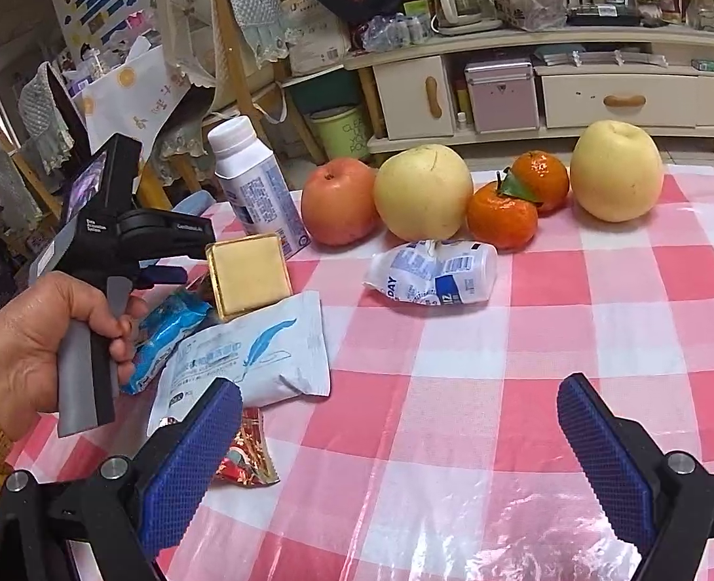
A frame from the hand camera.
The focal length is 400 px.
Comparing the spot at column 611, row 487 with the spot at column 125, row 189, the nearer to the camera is the spot at column 611, row 487.
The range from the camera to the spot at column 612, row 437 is 75 mm.
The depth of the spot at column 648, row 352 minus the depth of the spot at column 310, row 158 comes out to -1600 mm.
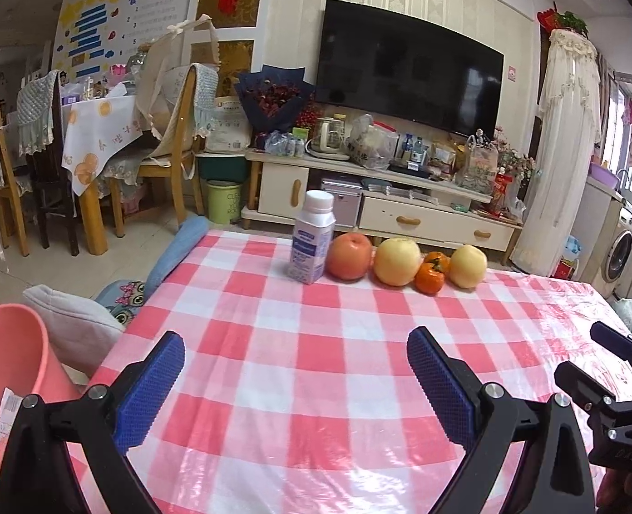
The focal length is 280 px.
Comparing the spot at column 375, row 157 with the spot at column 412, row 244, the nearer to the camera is the spot at column 412, row 244.
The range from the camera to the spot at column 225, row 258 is 454 mm.
